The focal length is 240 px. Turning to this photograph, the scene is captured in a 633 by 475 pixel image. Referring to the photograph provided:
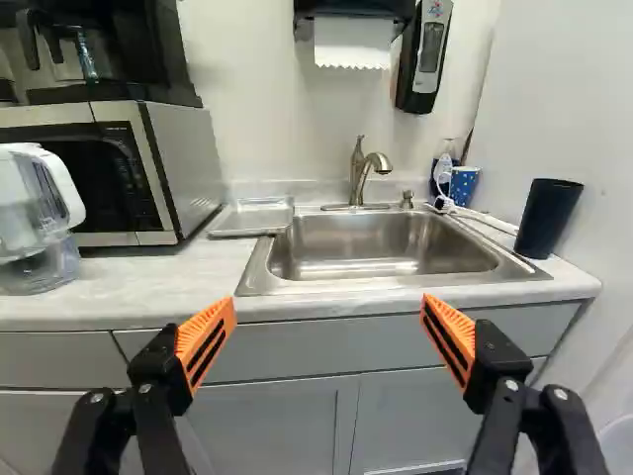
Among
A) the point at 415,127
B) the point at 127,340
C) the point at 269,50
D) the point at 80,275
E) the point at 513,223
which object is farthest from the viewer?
the point at 415,127

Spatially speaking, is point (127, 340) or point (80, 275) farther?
point (80, 275)

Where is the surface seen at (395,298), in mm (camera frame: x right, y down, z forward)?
(126, 94, 430)

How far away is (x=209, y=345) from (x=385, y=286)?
1.178 ft

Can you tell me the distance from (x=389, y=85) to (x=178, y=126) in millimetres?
677

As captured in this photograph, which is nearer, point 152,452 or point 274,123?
point 152,452

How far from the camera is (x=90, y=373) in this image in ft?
1.452

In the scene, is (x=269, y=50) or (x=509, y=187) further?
(x=269, y=50)

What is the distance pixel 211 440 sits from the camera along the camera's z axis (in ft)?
1.898

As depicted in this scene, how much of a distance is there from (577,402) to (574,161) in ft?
2.148

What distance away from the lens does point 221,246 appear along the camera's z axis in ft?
1.976

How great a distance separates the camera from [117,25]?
18.96 inches

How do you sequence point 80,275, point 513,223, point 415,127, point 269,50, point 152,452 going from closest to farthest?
1. point 152,452
2. point 80,275
3. point 513,223
4. point 269,50
5. point 415,127

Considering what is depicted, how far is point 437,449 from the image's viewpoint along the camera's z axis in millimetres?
717

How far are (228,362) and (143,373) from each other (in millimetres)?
405

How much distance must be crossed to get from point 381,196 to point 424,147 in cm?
24.2

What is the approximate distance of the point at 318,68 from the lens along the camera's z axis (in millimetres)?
765

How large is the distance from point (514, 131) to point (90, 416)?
934mm

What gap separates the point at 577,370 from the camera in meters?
0.504

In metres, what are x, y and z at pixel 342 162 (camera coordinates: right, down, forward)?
(0.064, -0.322, 0.908)

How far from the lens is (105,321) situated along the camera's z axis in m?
0.393

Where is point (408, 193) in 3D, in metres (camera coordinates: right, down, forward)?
(0.303, -0.194, 0.861)

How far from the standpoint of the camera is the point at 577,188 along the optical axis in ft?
1.490
